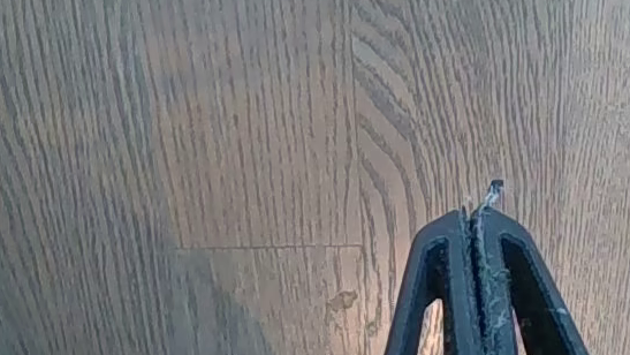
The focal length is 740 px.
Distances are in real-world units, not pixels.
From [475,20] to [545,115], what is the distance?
0.068m

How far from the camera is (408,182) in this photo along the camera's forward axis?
0.454 m

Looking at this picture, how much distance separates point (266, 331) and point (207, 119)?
0.146 m

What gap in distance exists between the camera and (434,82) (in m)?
0.433

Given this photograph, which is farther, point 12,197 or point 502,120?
point 12,197

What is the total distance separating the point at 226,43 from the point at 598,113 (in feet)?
0.718

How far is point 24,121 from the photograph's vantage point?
1.579ft

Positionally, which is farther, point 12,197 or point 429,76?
point 12,197

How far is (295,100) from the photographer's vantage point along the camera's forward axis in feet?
1.480

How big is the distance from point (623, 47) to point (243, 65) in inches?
8.56

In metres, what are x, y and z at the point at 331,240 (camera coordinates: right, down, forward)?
(0.011, 0.041, 0.473)

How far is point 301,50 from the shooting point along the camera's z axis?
0.442 metres

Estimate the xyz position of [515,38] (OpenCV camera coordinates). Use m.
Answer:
(0.113, -0.078, 0.418)

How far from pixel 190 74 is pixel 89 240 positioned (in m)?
0.132

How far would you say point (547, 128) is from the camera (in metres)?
0.429

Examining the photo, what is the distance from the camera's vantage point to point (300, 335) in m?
0.498

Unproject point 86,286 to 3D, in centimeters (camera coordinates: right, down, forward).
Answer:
(-15.0, 7.4, 51.1)

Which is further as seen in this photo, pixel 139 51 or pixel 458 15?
pixel 139 51

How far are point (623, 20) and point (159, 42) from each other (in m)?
0.263

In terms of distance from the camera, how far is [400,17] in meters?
0.427

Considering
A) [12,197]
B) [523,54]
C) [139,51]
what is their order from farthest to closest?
[12,197] > [139,51] > [523,54]

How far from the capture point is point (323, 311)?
49.0 centimetres

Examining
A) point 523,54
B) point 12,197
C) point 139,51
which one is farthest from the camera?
point 12,197
